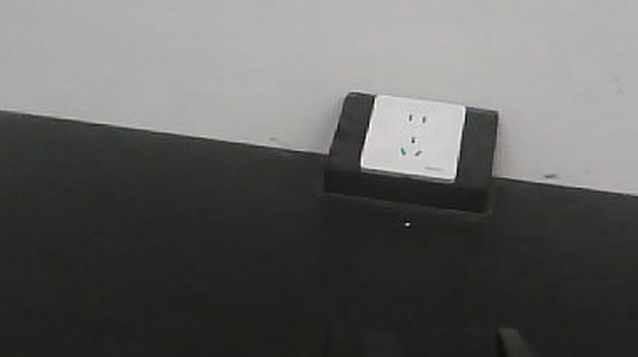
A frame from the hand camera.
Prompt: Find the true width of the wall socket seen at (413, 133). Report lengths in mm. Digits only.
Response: 87

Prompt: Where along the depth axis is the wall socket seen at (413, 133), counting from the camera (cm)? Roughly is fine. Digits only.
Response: 75

